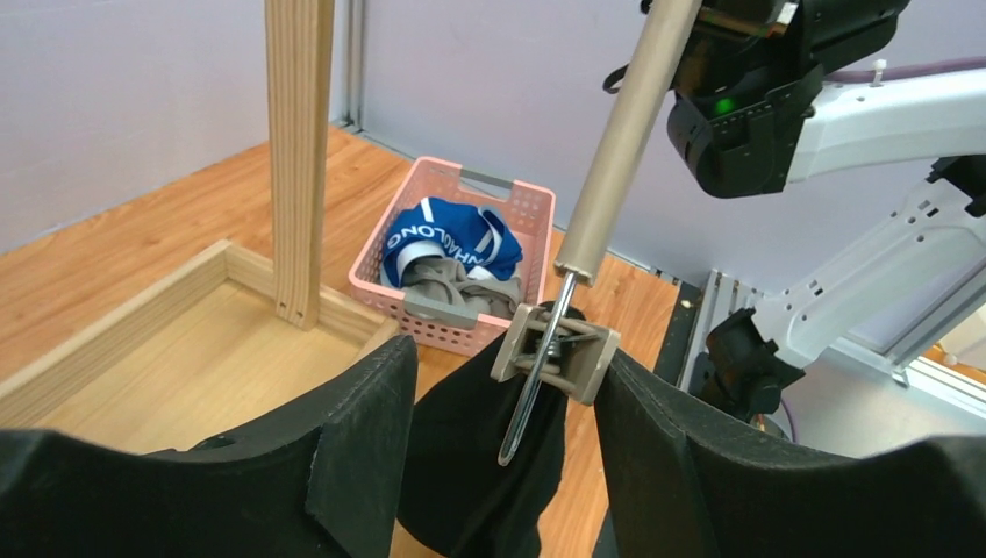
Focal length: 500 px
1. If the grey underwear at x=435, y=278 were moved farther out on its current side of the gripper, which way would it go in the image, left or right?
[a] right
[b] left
b
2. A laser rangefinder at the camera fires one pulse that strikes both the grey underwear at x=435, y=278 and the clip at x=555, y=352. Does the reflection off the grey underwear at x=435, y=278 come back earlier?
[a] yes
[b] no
b
